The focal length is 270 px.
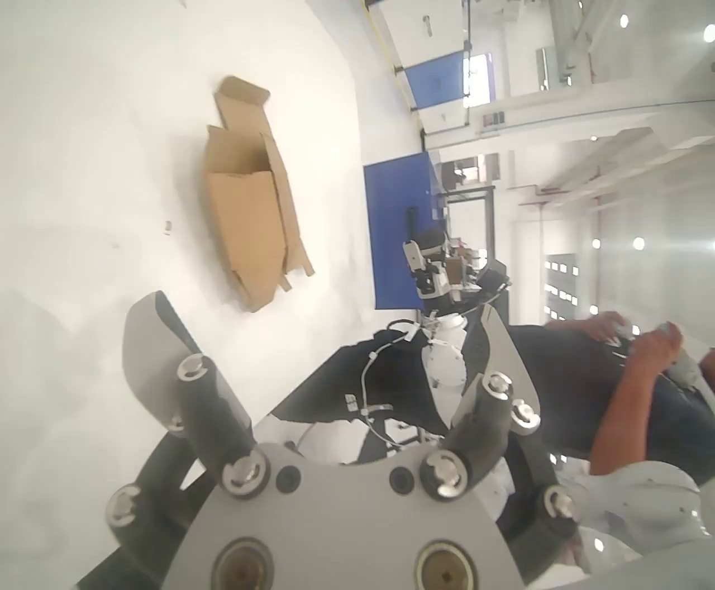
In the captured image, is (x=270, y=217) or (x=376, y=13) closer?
(x=270, y=217)

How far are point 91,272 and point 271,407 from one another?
8.90 inches

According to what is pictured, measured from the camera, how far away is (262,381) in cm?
30.2

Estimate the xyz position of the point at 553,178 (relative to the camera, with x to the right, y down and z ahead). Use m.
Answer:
(5.040, -2.840, 6.253)

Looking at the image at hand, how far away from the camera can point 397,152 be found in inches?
160.43

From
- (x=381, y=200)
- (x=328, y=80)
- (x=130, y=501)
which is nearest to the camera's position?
(x=130, y=501)

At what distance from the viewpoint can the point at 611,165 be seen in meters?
5.317

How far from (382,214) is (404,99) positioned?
5123mm

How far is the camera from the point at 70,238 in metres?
0.150

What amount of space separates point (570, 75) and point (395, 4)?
4.053 metres

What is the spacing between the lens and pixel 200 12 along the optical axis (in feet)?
0.764

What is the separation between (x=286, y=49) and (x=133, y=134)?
30.4 cm

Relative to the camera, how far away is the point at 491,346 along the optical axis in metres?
0.099

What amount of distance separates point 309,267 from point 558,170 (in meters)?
8.181

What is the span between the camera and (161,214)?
0.203m

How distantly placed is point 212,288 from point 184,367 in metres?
0.186

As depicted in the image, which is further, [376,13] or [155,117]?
[376,13]

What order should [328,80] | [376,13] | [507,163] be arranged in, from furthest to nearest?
[507,163], [376,13], [328,80]

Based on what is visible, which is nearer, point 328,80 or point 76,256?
point 76,256

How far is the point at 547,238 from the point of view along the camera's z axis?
21.565ft

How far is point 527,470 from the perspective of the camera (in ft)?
0.238

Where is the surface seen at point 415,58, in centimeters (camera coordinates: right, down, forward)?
(102.7, -352.7, 381.6)

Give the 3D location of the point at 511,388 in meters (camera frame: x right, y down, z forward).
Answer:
(0.050, 0.028, 0.079)
